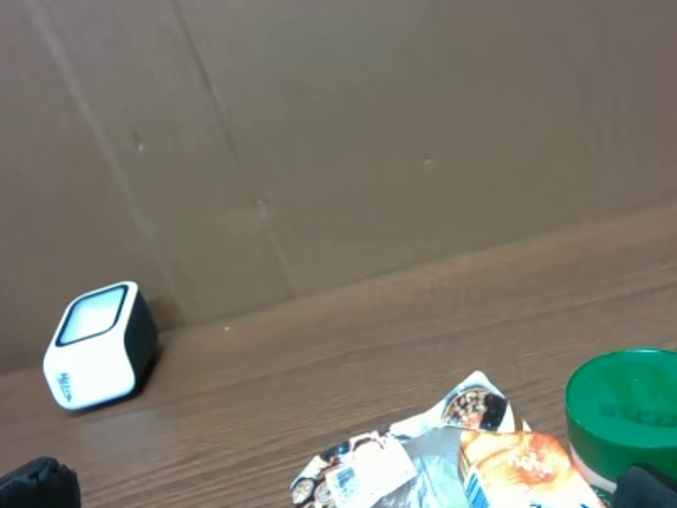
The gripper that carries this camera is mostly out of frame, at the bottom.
Before grasping the white barcode sticker at x=377, y=468, does the gripper need to go left?
A) Yes
B) No
B)
my fingertips and the green-lidded jar: how far apart?
A) 18.3 centimetres
B) 8.7 centimetres
A)
The white barcode sticker at x=377, y=468: how far in front of the fingers, along the direction the hand points?
A) 10.2 centimetres
B) 27.8 centimetres
C) 16.8 centimetres
D) 45.8 centimetres
C)
